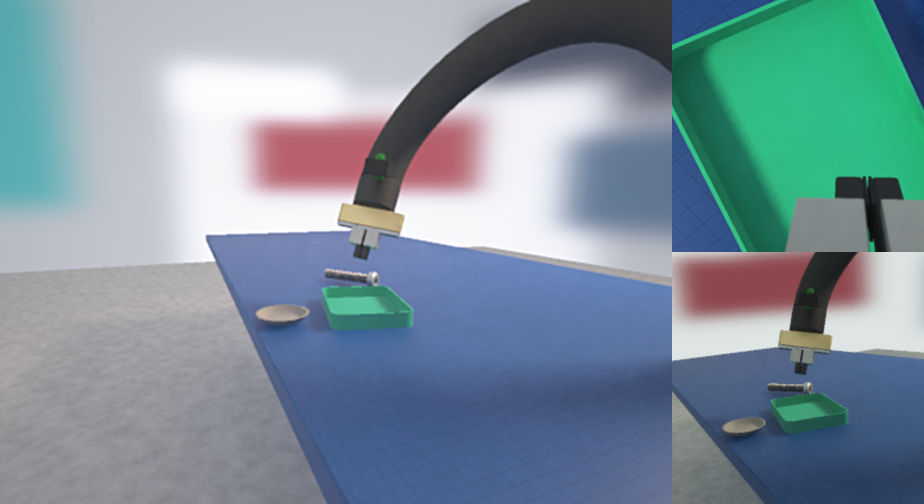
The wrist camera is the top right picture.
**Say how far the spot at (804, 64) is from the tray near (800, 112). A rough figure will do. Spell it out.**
one inch

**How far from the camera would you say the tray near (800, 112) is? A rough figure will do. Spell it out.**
eight inches

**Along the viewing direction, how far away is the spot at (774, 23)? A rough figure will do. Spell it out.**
eight inches

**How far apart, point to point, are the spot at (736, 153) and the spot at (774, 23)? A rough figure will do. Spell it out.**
three inches

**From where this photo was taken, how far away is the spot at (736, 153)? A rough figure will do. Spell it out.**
eight inches

